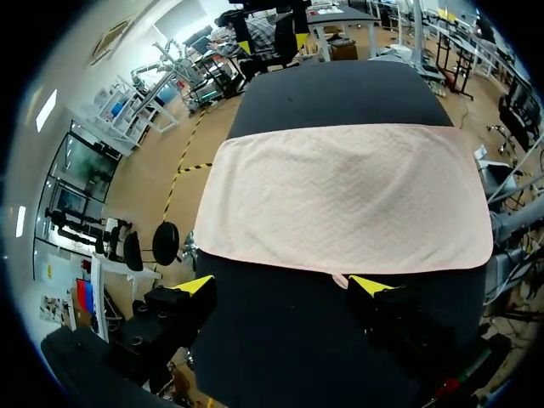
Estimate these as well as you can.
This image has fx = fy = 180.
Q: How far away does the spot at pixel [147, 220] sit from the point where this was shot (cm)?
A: about 184.0 centimeters
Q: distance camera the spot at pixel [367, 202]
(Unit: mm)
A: about 313 millimeters
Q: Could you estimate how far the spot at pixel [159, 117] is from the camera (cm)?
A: about 286.1 centimeters
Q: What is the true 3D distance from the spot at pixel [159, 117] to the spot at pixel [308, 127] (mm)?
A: about 4047 millimeters
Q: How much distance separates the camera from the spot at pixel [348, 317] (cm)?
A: about 26.2 centimeters
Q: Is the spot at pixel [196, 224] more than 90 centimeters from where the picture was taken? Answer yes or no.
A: no
